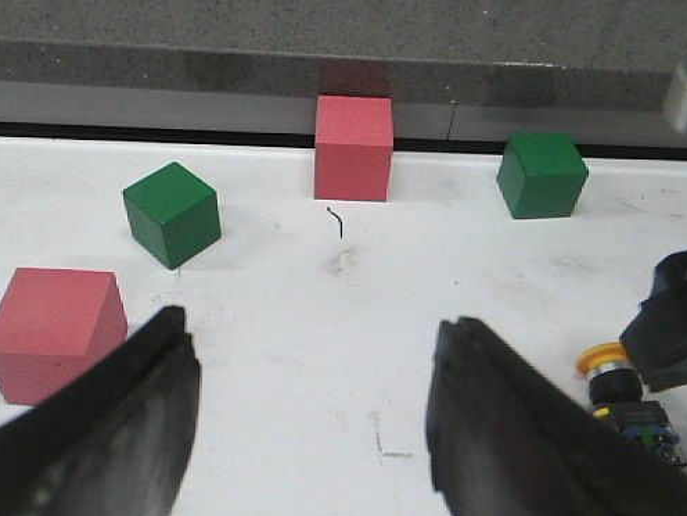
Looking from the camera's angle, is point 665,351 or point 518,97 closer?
point 665,351

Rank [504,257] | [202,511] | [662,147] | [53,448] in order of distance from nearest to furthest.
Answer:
[53,448] < [202,511] < [504,257] < [662,147]

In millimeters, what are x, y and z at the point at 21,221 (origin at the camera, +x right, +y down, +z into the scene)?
(-247, -28, 518)

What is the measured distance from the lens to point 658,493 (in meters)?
0.071

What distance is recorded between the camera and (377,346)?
0.462 metres

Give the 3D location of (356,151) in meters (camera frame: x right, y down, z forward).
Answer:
(0.010, -0.080, 0.507)

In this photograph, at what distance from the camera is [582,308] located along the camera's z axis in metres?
0.492

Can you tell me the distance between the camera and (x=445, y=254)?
518 mm

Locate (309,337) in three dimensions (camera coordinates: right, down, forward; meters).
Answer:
(-0.023, 0.053, 0.463)

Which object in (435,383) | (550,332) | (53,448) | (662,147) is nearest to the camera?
(53,448)

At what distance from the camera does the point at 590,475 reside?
7.4 cm

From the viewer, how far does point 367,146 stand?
50.4 cm

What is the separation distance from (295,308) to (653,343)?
23.8cm

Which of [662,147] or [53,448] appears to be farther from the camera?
[662,147]

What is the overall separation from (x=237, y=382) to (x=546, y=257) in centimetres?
24.9

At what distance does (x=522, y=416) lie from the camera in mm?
86

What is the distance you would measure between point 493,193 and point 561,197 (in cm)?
5.6

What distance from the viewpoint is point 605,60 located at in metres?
0.533

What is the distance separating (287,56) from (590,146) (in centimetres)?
28.1

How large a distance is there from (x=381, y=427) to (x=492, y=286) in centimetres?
14.1

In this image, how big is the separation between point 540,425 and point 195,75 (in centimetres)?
50.2

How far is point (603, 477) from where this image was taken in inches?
2.89
